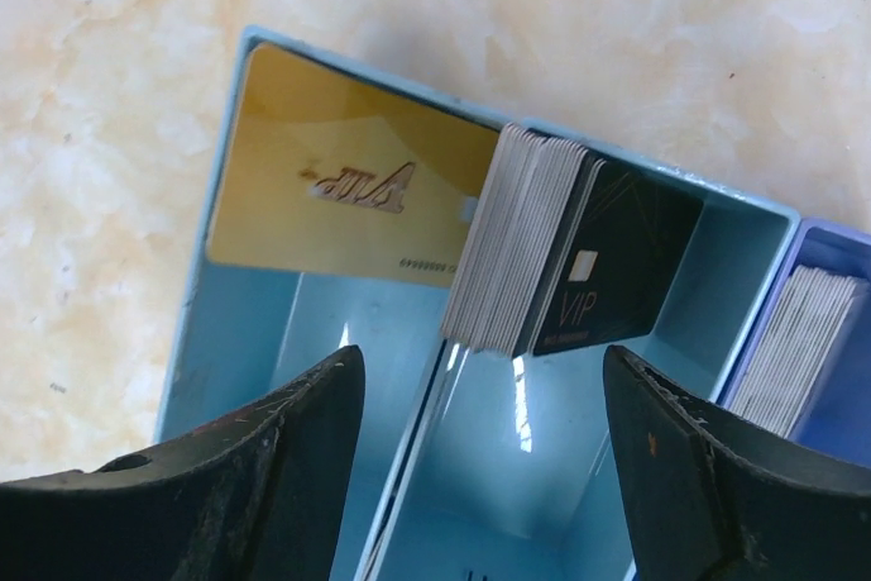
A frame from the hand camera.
my fingertips and the gold card near <354, 168>, less than 3 centimetres apart? Answer yes or no.
no
